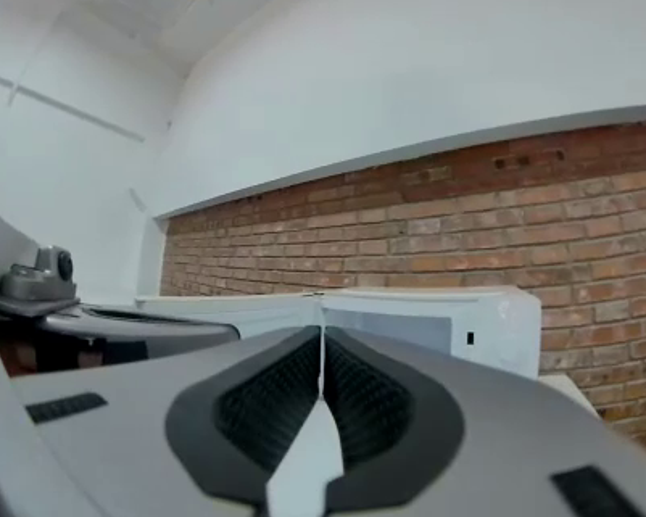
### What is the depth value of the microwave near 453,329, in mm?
403mm.

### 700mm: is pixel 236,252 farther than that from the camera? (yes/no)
Yes.

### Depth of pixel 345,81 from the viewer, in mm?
819mm.

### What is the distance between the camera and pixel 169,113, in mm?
1943mm.

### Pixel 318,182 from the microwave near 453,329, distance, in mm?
810mm.

